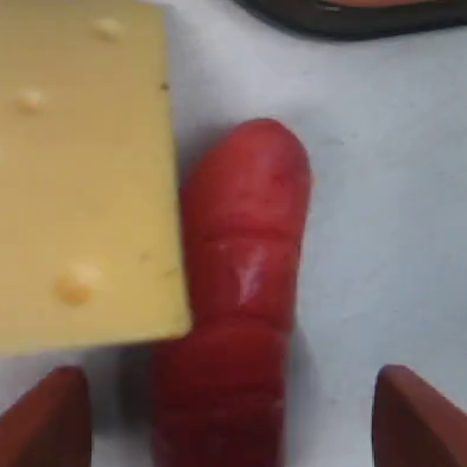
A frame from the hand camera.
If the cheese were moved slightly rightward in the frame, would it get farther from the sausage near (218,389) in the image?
no
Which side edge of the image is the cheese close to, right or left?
left
